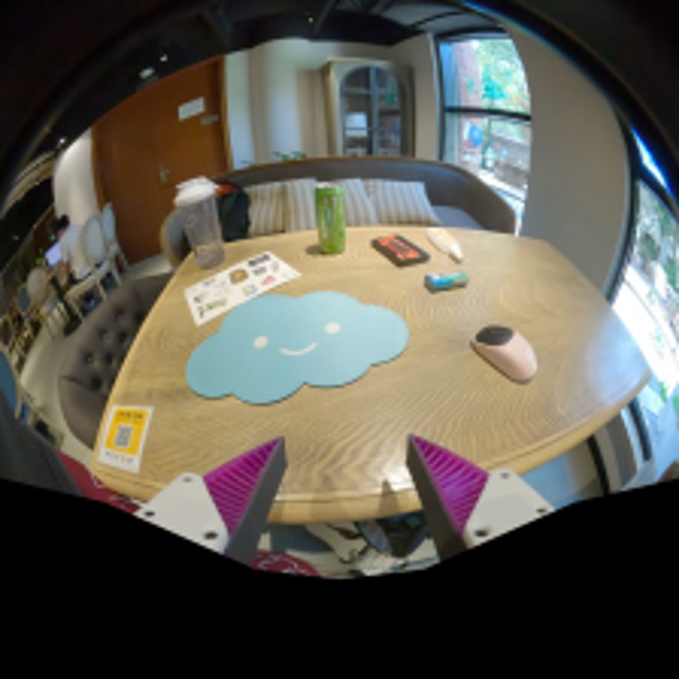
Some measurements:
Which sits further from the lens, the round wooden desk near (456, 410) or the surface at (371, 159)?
The farther one is the surface at (371, 159).
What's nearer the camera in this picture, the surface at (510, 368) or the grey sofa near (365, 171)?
The closer one is the surface at (510, 368).
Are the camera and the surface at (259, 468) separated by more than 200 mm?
No.
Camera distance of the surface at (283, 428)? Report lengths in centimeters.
Roughly 27.4 cm from the viewpoint.
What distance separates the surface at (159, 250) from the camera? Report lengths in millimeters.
2615 mm or so.
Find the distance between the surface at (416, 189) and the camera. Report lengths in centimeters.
It's about 126.1 cm away.
